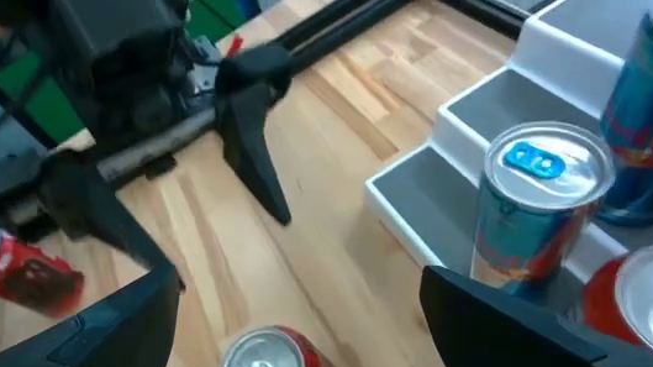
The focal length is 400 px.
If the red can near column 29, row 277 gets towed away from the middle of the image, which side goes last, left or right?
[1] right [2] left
1
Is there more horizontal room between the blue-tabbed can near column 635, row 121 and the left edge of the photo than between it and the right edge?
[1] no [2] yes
2
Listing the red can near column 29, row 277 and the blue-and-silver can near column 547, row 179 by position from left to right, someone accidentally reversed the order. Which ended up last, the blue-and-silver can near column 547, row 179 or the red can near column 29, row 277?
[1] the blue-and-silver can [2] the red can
2
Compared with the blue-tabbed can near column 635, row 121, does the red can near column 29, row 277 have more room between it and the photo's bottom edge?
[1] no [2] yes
1
